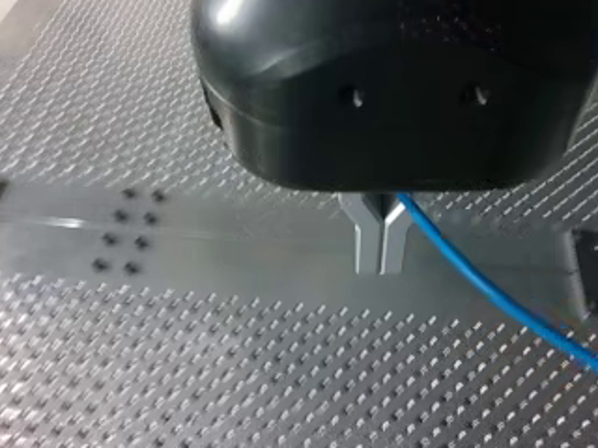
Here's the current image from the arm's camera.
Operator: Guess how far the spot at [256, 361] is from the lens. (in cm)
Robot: 47.7
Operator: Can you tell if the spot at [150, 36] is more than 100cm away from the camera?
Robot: nope
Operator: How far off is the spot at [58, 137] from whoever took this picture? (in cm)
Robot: 65.0
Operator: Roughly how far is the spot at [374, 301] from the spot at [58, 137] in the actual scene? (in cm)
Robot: 39.7
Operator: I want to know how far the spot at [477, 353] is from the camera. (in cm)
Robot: 47.7
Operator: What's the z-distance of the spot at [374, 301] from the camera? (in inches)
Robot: 20.1
